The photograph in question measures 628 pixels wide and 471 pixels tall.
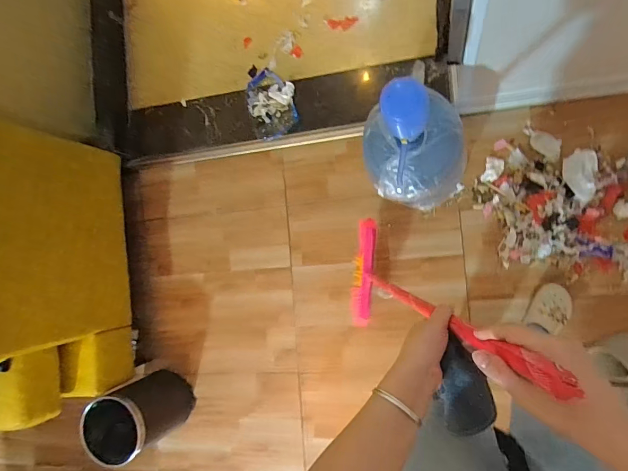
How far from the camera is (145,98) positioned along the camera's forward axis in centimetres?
146.8

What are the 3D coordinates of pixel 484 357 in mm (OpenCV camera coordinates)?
(160, 114, 341)

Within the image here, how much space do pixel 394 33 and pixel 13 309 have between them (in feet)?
4.619

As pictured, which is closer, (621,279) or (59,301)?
(621,279)

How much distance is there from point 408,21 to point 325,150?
0.527 meters

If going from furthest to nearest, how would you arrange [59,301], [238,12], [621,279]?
1. [238,12]
2. [59,301]
3. [621,279]

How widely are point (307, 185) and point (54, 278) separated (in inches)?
31.51

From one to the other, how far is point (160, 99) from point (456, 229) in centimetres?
115.8

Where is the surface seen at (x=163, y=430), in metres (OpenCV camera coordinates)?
(-0.533, 0.701, 1.425)

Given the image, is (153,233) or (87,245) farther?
(153,233)

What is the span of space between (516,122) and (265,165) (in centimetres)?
84.0

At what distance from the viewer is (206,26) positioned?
4.885 feet

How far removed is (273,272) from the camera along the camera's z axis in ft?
4.530

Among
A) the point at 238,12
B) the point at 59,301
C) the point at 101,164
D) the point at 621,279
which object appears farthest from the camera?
the point at 238,12

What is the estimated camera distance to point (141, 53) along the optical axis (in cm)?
152.0

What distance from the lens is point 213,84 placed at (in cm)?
142.7

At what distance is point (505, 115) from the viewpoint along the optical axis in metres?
1.158

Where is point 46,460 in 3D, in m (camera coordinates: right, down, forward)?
(-1.064, 0.908, 1.642)

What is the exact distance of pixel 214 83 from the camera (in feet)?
4.685

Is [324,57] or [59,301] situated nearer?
[59,301]

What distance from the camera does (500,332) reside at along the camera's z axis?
35.6 centimetres

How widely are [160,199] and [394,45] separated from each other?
101.7cm

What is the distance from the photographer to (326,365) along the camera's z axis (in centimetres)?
132.7
